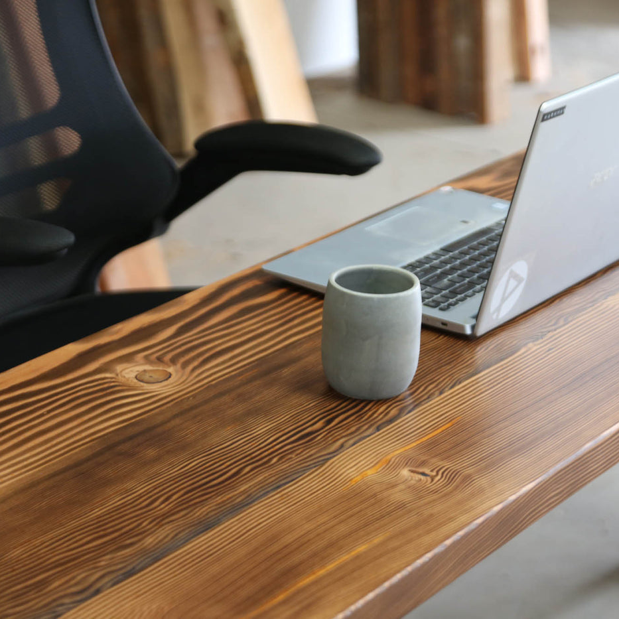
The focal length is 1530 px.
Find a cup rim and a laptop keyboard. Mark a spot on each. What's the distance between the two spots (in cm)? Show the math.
Cup rim: pixel (375, 268), depth ≈ 123.9 cm
Laptop keyboard: pixel (458, 268), depth ≈ 141.2 cm
Offset across the image ≈ 6.8 cm
Depth offset = 141.2 - 123.9 = 17.3 cm
Total distance = sqrt(offset across the image^2 + depth offset^2) = sqrt(6.8^2 + 17.3^2) = 18.6 cm
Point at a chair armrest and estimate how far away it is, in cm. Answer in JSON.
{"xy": [269, 156], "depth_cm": 167.9}
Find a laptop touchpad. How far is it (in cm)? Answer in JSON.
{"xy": [423, 226], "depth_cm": 150.4}
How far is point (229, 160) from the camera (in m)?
1.709
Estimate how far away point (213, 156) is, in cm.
171.0
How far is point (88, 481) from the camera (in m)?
1.145
